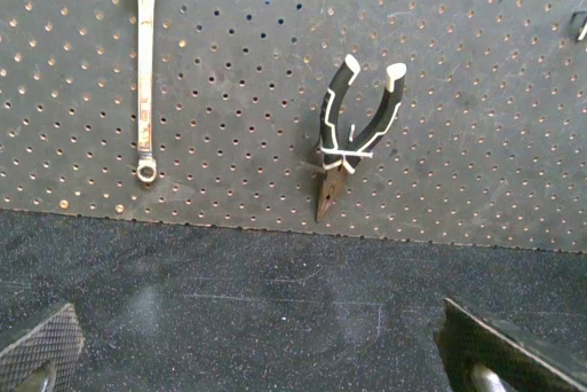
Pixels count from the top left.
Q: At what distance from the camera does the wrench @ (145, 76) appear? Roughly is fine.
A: 12 inches
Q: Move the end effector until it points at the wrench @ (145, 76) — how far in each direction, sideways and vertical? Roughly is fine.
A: Left 4 inches, up 1 inch
